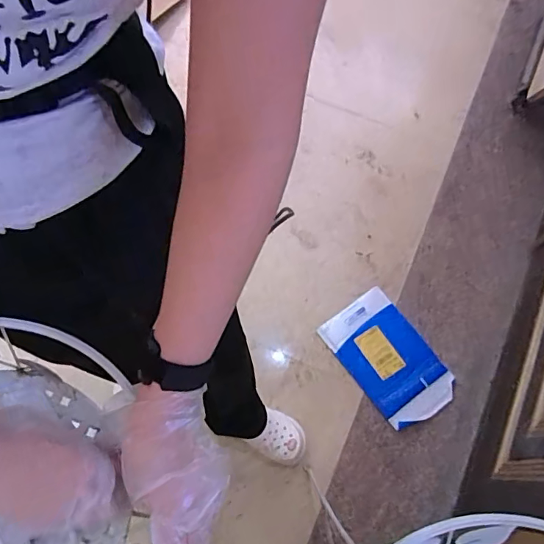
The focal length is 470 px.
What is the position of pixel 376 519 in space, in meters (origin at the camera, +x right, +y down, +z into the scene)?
(0.254, 0.610, 1.080)

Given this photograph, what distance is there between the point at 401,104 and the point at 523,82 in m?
0.384

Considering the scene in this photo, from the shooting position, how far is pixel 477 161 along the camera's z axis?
1.539 metres

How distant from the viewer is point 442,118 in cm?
160.6

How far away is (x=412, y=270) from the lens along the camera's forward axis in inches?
54.35

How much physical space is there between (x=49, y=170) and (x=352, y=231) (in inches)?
43.93

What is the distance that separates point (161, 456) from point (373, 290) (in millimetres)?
1033

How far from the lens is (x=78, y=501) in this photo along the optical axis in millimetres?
342

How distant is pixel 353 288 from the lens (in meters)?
1.310

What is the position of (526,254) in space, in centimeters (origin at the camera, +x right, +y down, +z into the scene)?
(70.6, -3.2, 136.7)

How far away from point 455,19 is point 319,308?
4.192ft

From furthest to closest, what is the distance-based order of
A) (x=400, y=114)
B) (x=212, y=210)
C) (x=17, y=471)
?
(x=400, y=114) > (x=17, y=471) > (x=212, y=210)

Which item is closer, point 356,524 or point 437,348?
point 356,524

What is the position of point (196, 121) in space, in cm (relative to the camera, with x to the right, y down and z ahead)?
(-4.5, -8.3, 28.4)

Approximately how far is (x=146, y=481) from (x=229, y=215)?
0.707 ft

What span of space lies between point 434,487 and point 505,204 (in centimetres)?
83.8

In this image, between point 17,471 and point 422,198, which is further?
point 422,198

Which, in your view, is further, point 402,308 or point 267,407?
point 402,308

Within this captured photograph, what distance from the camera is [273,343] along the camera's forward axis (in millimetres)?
1237

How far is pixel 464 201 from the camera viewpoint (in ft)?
4.825

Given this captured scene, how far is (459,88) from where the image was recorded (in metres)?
1.661

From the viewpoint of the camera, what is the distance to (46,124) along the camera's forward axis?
0.341m

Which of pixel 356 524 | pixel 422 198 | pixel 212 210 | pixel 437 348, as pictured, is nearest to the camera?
pixel 212 210
